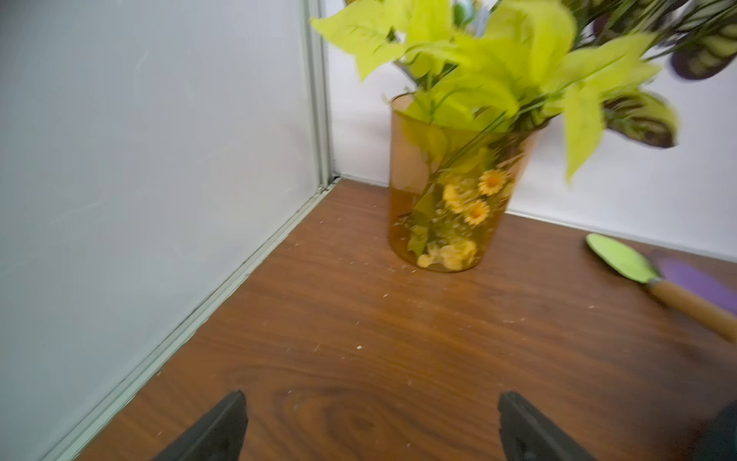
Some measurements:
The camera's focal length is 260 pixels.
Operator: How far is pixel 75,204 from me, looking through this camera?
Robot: around 20.1 cm
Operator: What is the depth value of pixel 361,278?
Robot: around 32.6 cm
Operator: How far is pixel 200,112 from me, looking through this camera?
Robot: around 27.8 cm
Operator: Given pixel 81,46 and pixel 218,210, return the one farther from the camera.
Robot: pixel 218,210
